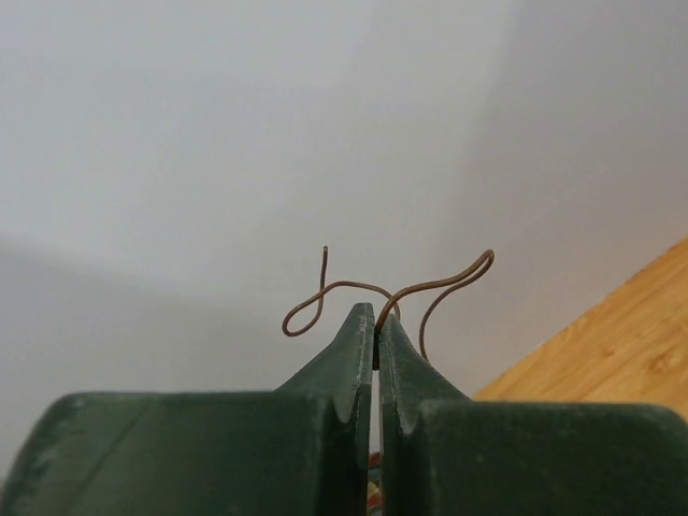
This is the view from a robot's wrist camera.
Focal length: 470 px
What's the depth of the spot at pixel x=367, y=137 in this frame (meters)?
0.529 m
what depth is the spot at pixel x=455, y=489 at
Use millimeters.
30 mm
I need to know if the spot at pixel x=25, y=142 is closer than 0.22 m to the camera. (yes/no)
No
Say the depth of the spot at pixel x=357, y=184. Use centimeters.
54.9 cm
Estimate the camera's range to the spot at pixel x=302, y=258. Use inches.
22.1 in
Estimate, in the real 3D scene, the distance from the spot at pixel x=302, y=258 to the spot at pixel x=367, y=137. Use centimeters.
16.1 cm
